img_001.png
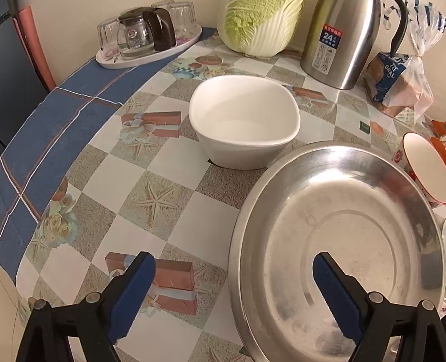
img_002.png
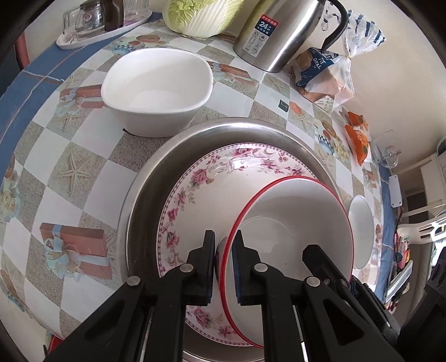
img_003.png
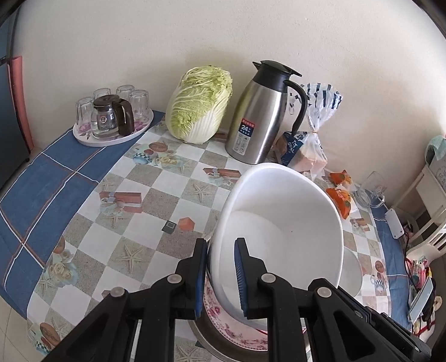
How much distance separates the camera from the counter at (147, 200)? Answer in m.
Looking through the camera, the counter at (147, 200) is about 0.341m away.
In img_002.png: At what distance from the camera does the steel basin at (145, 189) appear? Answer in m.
Seen from the camera, the steel basin at (145, 189) lies at a depth of 0.105m.
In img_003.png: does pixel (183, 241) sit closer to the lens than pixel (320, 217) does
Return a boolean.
False
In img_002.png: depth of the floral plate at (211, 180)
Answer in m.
The floral plate at (211, 180) sits 0.142m from the camera.
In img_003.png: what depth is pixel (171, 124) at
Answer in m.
From the look of it, pixel (171, 124) is 0.440m from the camera.
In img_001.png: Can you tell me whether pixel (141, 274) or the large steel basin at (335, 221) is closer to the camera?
Between the large steel basin at (335, 221) and pixel (141, 274), the nearer to the camera turns out to be pixel (141, 274).
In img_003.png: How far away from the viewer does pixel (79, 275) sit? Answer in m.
From the lens, pixel (79, 275) is about 0.200m away.
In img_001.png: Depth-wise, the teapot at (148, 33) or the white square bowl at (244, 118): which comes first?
Checking the teapot at (148, 33) against the white square bowl at (244, 118), the one with less depth is the white square bowl.
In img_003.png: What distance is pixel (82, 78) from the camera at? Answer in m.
The depth at pixel (82, 78) is 0.523m.
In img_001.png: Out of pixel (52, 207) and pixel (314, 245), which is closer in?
In the depth comparison of pixel (52, 207) and pixel (314, 245), the closer one is pixel (314, 245).
